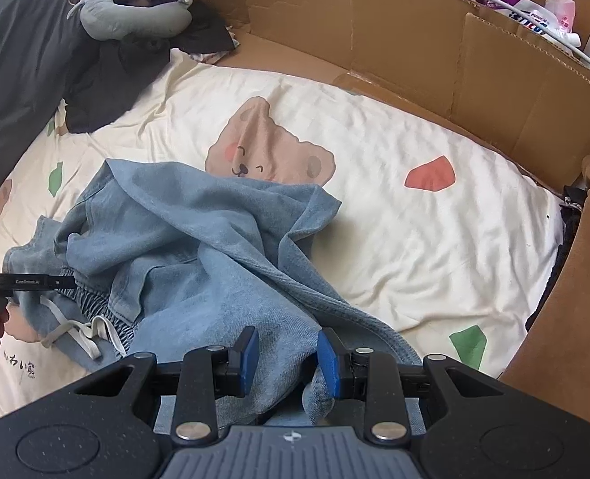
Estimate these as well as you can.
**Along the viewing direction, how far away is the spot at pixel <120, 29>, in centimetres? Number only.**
51.5

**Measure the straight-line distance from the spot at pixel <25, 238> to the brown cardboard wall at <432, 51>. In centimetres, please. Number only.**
77.8

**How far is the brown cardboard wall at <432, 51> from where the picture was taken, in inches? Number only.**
16.4

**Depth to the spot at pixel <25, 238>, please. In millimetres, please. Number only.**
479

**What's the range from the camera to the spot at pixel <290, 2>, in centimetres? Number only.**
52.7

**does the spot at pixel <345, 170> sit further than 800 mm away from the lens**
No.

